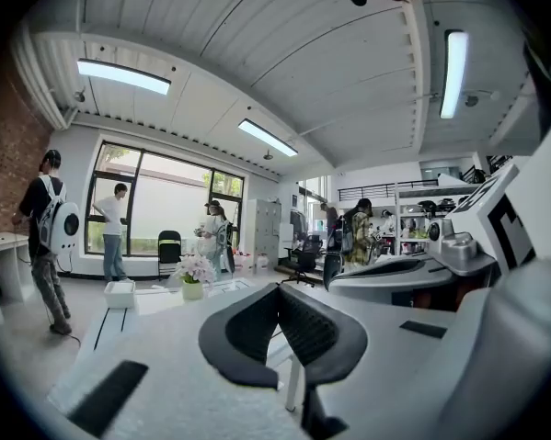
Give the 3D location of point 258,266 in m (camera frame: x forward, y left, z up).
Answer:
(3.272, 0.423, -1.138)

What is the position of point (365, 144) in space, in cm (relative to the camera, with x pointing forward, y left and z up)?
(232.7, -183.8, 153.4)

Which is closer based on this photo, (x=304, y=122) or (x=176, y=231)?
(x=304, y=122)

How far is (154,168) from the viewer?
233.0 centimetres

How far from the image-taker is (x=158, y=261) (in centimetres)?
209.6

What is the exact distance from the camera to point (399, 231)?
188.1 centimetres

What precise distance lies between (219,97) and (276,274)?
12.023ft

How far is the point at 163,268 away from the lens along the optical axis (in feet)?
7.278

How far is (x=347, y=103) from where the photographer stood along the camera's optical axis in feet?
4.756

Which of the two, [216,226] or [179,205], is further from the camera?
[179,205]

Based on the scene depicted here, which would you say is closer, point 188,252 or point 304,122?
point 304,122

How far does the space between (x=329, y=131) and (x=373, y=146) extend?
1.093m

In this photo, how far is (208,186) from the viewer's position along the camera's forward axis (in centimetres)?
322.7

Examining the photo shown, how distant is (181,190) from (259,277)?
2.673 metres

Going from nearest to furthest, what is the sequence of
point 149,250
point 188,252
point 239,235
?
point 149,250
point 188,252
point 239,235

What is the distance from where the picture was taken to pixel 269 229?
12.265ft

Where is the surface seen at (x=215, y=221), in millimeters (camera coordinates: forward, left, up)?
(1907, 854, -29)

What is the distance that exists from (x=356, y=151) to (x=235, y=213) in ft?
11.349

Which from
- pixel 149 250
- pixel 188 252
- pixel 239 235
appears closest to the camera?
pixel 149 250

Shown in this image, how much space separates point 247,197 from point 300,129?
225.2cm

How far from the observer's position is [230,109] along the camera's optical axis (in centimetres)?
174.1

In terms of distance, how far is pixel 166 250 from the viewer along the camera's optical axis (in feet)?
7.308

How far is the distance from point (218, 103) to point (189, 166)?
1.817 metres
